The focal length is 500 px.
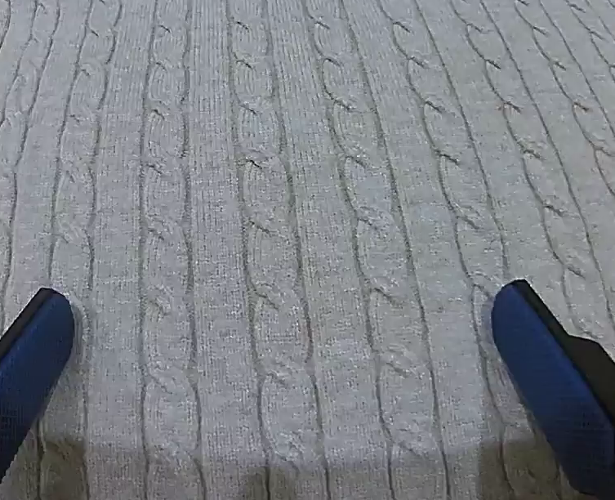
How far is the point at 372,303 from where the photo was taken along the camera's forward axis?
11.4 cm

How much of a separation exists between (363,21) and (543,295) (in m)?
0.103

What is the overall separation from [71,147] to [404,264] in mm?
94

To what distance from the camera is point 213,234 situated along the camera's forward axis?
4.71 inches

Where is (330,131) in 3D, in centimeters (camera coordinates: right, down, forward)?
(0.6, -3.2, 13.4)

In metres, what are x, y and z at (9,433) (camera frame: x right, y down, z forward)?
(-0.053, 0.037, 0.076)

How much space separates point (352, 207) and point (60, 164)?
0.263ft

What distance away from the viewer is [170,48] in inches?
5.68

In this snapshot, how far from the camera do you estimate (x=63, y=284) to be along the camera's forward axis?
11.2 cm

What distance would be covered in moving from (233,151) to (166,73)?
37mm

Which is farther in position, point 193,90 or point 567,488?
point 193,90

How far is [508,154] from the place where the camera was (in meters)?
0.131

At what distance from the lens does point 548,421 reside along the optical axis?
86 mm

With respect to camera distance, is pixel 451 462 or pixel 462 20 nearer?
pixel 451 462

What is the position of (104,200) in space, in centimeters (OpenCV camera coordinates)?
(-5.2, -1.1, 12.2)

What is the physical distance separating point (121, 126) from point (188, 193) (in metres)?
0.030

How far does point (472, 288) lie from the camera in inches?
4.58

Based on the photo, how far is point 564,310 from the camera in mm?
113

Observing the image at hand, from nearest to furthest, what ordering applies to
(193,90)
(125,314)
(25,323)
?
1. (25,323)
2. (125,314)
3. (193,90)

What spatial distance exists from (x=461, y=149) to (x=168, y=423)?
0.332ft

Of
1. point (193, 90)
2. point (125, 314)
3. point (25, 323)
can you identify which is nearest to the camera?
point (25, 323)

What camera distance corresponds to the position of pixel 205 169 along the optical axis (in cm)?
12.7

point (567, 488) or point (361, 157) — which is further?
point (361, 157)
